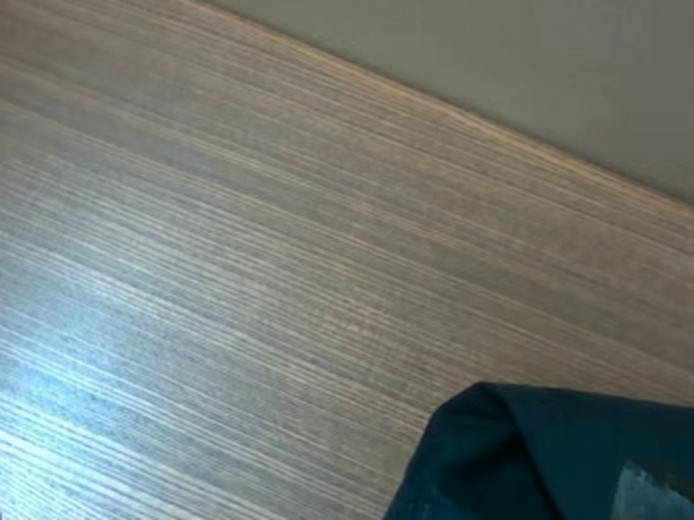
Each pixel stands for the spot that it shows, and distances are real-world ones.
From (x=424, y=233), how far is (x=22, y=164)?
22.2 cm

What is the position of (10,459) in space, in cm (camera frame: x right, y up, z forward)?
(-14.9, -8.8, 27.3)

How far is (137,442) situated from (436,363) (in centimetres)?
14.5

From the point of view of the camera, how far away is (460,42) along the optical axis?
345 millimetres

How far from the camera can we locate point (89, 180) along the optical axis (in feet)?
1.11

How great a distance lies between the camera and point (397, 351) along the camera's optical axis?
31.3 cm

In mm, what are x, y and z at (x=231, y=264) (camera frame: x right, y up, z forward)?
(-59, -2, 325)

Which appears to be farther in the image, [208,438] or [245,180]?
[245,180]

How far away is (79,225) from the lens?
0.33m

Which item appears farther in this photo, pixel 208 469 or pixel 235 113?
pixel 235 113

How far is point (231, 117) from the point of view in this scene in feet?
1.20

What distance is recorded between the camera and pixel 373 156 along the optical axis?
364mm

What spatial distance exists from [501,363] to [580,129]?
5.56 inches

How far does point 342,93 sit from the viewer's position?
38.2cm

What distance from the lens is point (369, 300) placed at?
0.32 m

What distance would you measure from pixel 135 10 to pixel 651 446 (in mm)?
371

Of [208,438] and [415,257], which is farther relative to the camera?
[415,257]

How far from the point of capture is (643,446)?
24.9cm

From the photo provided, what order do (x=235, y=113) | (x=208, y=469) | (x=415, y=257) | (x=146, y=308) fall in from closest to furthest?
(x=208, y=469)
(x=146, y=308)
(x=415, y=257)
(x=235, y=113)

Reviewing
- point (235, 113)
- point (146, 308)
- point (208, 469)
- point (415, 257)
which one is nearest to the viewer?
point (208, 469)

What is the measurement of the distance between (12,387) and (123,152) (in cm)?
13.8

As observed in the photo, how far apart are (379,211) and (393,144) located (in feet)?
0.15

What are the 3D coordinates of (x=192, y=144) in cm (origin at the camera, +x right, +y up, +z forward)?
(-8.7, 6.5, 35.6)
